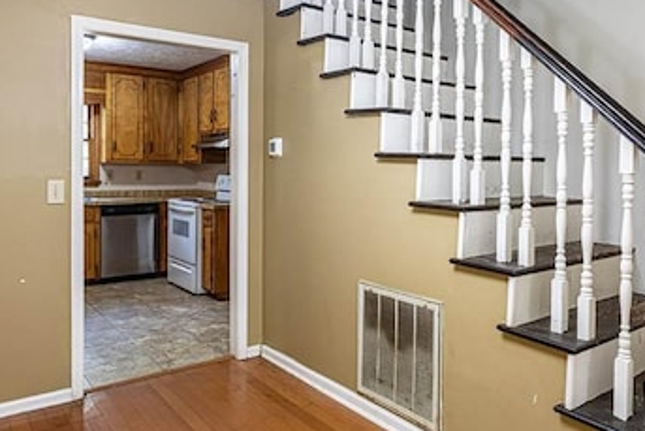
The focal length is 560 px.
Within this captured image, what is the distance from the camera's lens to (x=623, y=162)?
1.71 metres

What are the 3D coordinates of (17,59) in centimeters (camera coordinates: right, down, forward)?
(-148, -77, 279)

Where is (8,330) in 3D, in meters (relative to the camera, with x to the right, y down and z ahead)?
(-1.51, 0.54, 2.87)

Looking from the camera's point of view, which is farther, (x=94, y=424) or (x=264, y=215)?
(x=264, y=215)

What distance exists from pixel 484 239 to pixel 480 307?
288 mm

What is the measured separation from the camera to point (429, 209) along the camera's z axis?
7.89ft

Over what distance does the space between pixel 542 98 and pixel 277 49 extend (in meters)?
1.61

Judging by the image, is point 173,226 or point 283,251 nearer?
point 283,251

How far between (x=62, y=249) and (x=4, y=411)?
80 centimetres

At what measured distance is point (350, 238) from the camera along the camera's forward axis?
290 centimetres

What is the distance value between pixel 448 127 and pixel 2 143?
2157 mm

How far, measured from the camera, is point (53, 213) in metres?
2.95

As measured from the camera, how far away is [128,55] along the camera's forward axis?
5.56m

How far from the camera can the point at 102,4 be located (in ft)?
9.80

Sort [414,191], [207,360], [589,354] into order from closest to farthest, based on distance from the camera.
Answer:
1. [589,354]
2. [414,191]
3. [207,360]

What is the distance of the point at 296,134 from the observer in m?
3.30

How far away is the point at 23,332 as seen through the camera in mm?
2914

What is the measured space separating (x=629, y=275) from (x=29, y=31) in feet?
9.36

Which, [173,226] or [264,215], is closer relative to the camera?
[264,215]

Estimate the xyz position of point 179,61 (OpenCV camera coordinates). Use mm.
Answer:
(-1449, -1594, 5759)

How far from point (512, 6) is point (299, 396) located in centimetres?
238

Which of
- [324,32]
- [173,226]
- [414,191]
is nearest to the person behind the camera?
[414,191]

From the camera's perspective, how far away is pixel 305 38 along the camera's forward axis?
3157 millimetres
